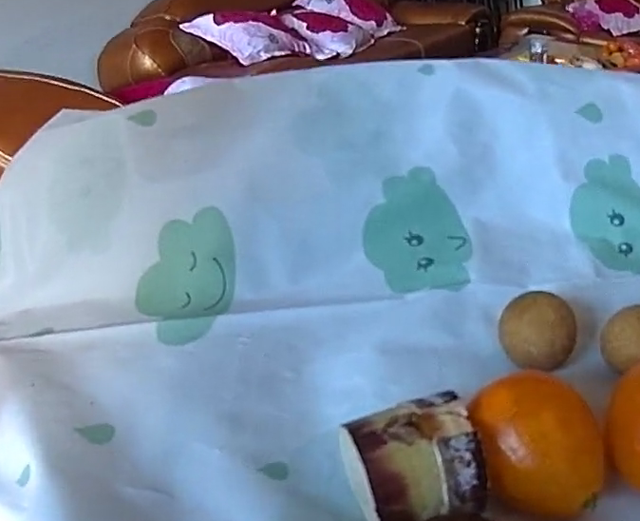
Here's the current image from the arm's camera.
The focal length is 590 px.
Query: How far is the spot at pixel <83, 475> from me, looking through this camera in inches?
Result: About 6.0 in from the camera.
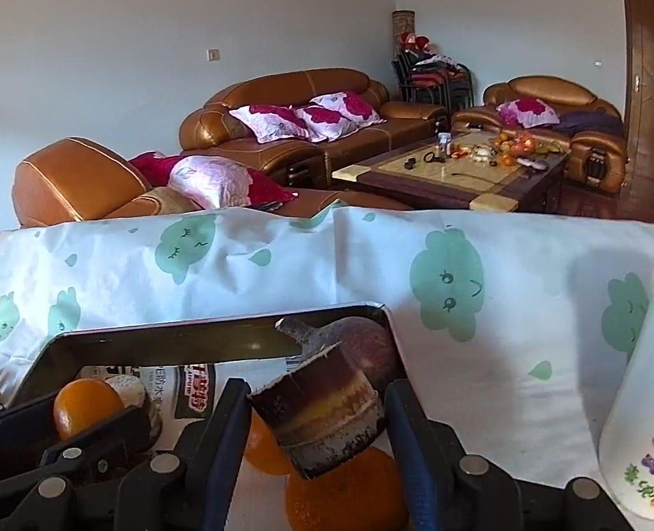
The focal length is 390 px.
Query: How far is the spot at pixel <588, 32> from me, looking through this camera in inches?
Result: About 104.9 in from the camera.
